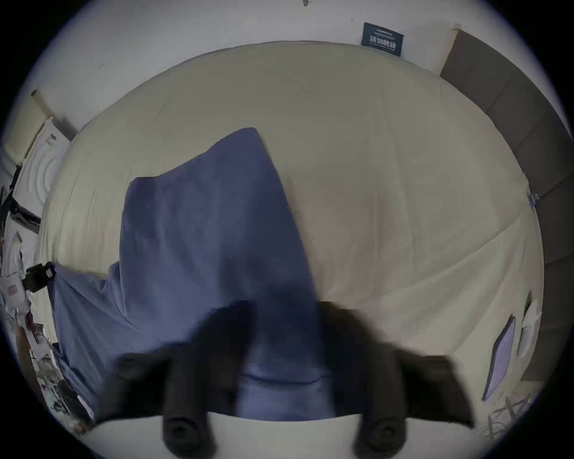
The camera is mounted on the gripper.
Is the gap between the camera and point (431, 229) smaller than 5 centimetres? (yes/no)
no
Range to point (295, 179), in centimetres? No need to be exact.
14 centimetres
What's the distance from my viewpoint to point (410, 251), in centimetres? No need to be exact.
11 centimetres
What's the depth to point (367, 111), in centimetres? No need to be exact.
16 centimetres
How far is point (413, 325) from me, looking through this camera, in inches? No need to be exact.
4 inches
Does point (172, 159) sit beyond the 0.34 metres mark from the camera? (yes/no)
no
